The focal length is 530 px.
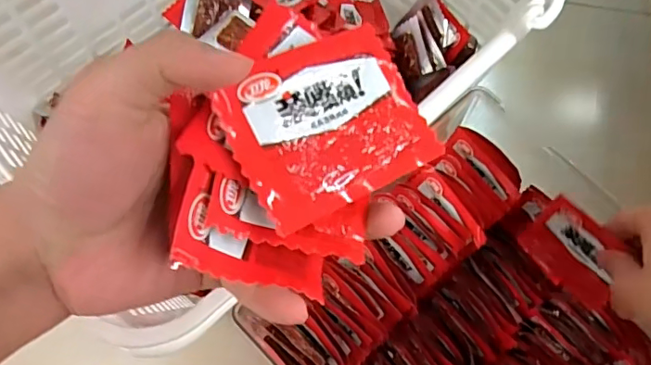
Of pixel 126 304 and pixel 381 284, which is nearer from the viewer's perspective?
pixel 126 304

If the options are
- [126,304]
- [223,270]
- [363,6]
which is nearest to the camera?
[223,270]

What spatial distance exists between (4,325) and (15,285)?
0.016 m

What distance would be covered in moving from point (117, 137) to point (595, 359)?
1.303ft

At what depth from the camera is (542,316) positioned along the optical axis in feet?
1.418

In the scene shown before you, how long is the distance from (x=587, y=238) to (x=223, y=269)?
0.909ft

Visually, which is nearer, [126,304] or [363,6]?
[126,304]

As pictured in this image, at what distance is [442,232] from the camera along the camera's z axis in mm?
408

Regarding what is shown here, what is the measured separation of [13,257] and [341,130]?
4.84 inches

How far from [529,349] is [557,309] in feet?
0.131

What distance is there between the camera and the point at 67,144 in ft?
0.566

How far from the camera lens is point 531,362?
0.418 meters

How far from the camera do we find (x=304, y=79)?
197 millimetres

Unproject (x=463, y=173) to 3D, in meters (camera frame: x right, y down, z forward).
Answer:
(0.108, -0.007, 0.420)

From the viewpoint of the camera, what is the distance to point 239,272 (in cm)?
18.5

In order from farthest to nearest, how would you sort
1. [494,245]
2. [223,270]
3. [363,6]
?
[363,6] > [494,245] > [223,270]

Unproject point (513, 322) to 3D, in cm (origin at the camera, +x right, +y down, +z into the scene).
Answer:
(15.0, 11.2, 42.7)

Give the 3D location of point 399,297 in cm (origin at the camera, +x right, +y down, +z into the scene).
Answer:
(5.3, 8.2, 38.1)

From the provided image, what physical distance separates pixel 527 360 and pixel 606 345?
0.065 metres

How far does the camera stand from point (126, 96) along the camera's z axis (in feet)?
0.565

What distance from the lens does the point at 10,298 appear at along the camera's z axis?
0.187 metres

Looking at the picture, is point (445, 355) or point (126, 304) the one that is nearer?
point (126, 304)

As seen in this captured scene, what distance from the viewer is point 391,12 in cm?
57.6
